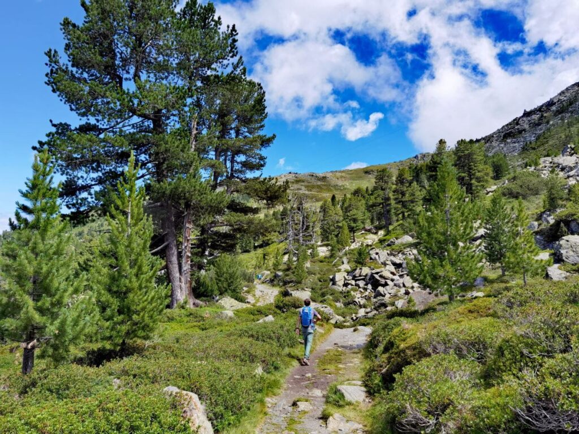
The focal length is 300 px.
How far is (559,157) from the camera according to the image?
61844 mm

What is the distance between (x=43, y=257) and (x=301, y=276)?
1224 inches

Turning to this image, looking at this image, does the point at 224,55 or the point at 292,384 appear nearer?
the point at 292,384

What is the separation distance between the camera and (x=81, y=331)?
28.8 feet

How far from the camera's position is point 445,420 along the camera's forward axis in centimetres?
442

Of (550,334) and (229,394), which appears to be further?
(229,394)

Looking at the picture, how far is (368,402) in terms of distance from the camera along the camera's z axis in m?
7.77

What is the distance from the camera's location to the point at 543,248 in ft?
98.3

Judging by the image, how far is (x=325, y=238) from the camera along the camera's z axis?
71.1 m

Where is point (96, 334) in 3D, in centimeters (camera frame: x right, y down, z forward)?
(-603, 368, 942)

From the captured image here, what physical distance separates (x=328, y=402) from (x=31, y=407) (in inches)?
241

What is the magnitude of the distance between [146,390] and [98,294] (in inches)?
214

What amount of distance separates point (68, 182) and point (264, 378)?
1713cm

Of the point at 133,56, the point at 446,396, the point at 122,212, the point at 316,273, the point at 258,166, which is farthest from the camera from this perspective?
the point at 316,273

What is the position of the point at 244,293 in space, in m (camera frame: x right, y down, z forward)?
(-5.24, 8.87, 35.22)

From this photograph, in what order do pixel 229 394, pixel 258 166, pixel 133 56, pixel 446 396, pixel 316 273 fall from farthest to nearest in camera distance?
1. pixel 316 273
2. pixel 258 166
3. pixel 133 56
4. pixel 229 394
5. pixel 446 396

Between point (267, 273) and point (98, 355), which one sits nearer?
point (98, 355)

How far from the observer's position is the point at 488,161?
76.4 m

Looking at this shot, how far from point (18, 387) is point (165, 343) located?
5497 millimetres

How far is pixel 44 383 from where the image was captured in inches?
268

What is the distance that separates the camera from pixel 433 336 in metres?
7.84

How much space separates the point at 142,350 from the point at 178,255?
1435cm

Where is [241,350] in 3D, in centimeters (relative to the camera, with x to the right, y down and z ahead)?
(-161, 446, 1007)
